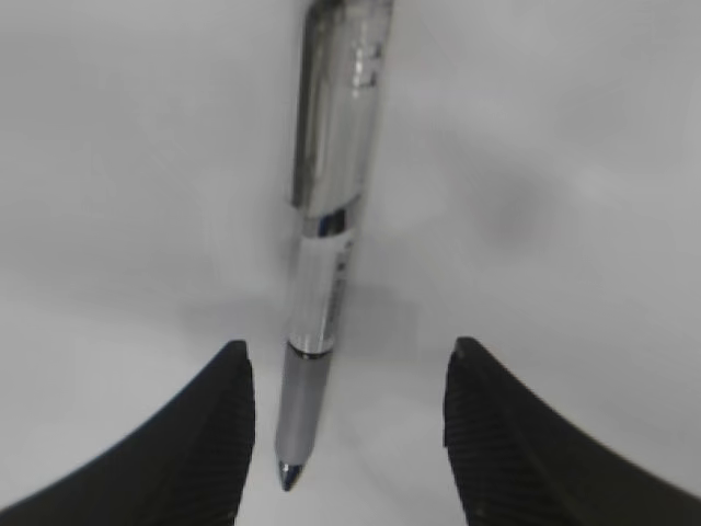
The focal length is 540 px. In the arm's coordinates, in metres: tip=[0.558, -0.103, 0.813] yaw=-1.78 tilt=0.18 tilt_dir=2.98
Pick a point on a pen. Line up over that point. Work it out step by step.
Pen: at (323, 251)
Where the gripper would land: (346, 307)
Error right in the picture ≈ -0.005 m
Error up in the picture ≈ 0.016 m
Picture right, in the arm's axes = (cos(yaw), sin(yaw)) = (cos(-1.78), sin(-1.78)) = (-0.208, -0.978)
Picture up, in the arm's axes = (-sin(yaw), cos(yaw)) = (0.978, -0.208)
Move = error right × picture right + error up × picture up = -0.005 × (-0.208, -0.978) + 0.016 × (0.978, -0.208) = (0.017, 0.002) m
New position = tip + move = (0.558, -0.103) + (0.017, 0.002) = (0.575, -0.101) m
Length of the move = √(0.017² + 0.002²) = 0.017 m
Already lined up (within 0.02 m)? 0.017 < 0.02, so yes
